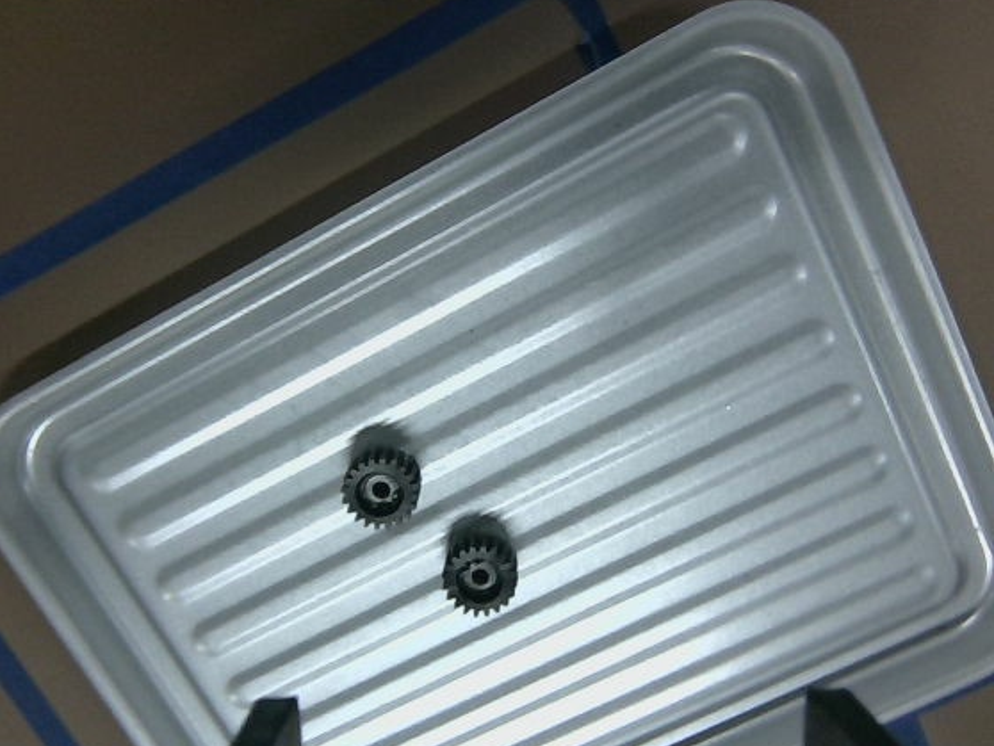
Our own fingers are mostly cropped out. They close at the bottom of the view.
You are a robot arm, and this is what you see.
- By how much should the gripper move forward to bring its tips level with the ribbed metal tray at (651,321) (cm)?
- About 7.6 centimeters.
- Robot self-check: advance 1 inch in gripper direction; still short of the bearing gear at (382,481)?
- Yes.
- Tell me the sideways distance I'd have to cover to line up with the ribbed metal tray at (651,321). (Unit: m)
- Right by 0.033 meters.
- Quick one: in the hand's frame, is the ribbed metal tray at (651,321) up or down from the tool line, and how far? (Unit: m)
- Up by 0.075 meters.
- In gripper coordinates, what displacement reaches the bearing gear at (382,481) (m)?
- Left by 0.041 meters, up by 0.031 meters and forward by 0.075 meters.
